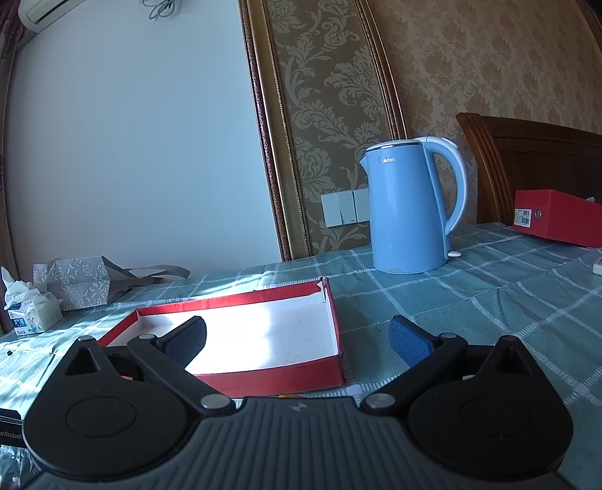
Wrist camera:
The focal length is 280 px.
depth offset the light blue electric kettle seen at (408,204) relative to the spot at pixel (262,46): -20 cm
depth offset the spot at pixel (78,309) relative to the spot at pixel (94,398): 50 cm
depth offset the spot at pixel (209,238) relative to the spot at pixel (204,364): 51 cm
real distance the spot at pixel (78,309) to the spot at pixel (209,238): 43 cm
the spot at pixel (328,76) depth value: 69 cm
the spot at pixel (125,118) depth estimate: 74 cm
